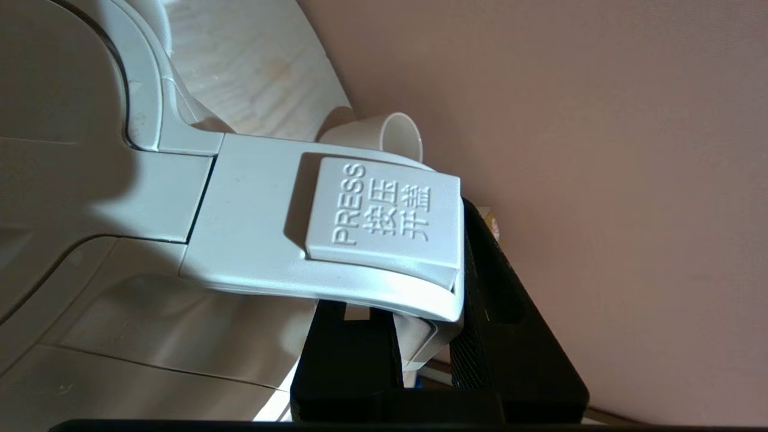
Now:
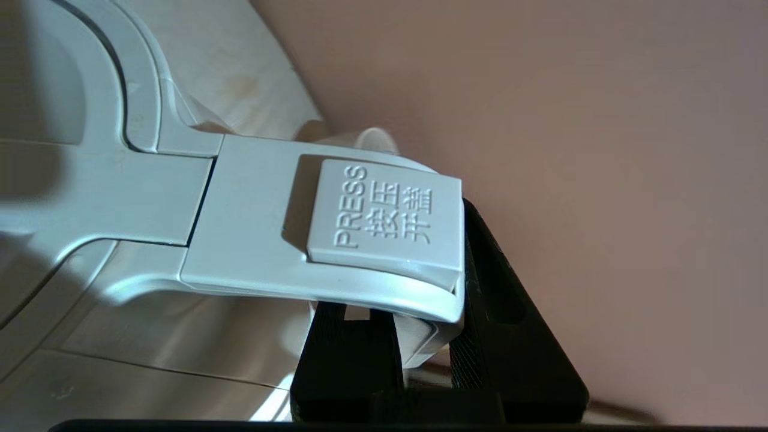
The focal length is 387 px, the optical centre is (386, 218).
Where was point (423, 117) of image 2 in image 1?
[446, 109]
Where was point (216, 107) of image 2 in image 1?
[250, 86]
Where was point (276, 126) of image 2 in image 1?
[307, 110]
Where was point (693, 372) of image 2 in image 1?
[705, 389]
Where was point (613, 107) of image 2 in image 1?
[634, 108]
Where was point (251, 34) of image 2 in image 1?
[290, 20]
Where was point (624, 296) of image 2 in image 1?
[637, 303]
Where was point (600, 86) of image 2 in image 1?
[622, 86]
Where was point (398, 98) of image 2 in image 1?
[423, 89]
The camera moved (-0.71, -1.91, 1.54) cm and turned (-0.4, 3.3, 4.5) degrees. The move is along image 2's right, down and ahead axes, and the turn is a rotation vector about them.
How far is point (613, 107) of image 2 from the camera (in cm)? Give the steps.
In image 1: (634, 108)
Lens distortion: small
Corrected for the turn = (634, 108) rotated by (0.4, -3.3, -4.5) degrees = (595, 91)
Shift in x = 595 - 613 = -18 px
Pixels from centre = 595 - 386 = 209 px
Depth = (focal length * move right - pixels from centre * move ahead) / shift = (387 * (-0.71) - 209 * 1.54) / (-18) = (-274.77 - 321.86) / (-18) = -596.63 / (-18) = 33.1 cm
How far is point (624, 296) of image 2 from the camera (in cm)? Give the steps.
In image 1: (637, 303)
Lens distortion: small
Corrected for the turn = (637, 303) rotated by (0.4, -3.3, -4.5) degrees = (612, 279)
Shift in y = 279 - 296 = -17 px
Pixels from centre = 279 - 218 = 61 px
Depth = (focal length * move down - pixels from centre * move ahead) / shift = (387 * (-1.91) - 61 * 1.54) / (-17) = (-739.17 - 93.94) / (-17) = -833.11 / (-17) = 49.0 cm
